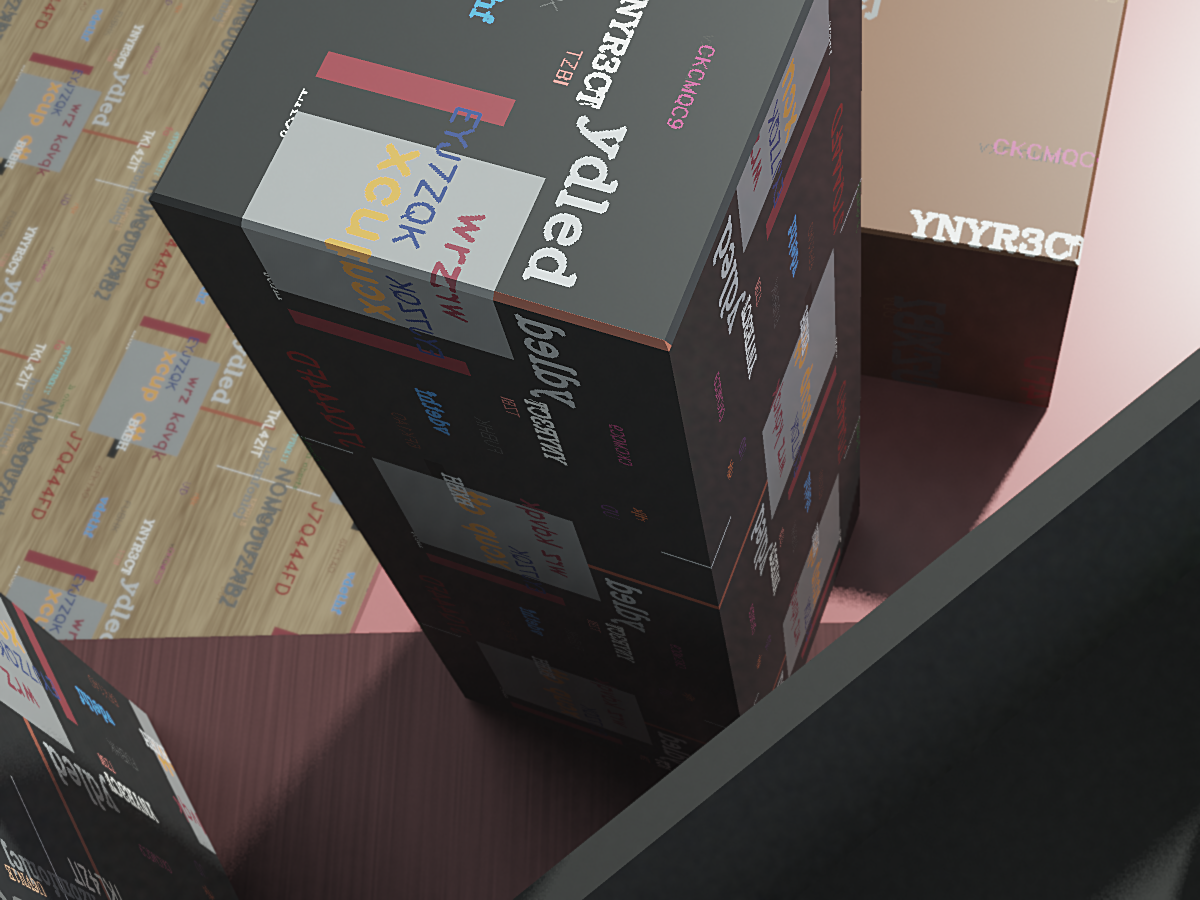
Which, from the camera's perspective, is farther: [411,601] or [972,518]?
[972,518]

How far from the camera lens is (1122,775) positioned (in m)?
0.392

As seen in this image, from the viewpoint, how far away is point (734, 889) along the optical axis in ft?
1.127

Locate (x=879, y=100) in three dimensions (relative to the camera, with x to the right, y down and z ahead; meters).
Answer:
(0.058, -0.073, 0.394)

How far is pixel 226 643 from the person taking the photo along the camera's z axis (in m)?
0.432

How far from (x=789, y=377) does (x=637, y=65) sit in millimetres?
75

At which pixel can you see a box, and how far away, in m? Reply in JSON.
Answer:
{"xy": [558, 326], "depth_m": 0.219}

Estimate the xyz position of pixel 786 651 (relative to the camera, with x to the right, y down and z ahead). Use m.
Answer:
(0.037, 0.040, 0.378)

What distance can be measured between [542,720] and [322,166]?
20.4 cm

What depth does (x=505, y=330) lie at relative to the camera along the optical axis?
226 millimetres

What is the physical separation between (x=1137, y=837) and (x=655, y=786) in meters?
0.147

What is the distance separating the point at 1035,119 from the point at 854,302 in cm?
8.4

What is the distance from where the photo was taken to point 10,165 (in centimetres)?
164.0

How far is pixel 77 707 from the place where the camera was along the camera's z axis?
1.184ft

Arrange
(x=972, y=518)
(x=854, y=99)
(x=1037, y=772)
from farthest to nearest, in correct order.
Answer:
(x=972, y=518), (x=1037, y=772), (x=854, y=99)

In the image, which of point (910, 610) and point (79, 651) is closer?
point (910, 610)

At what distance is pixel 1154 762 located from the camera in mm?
392

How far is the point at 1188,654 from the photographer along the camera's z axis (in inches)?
15.78
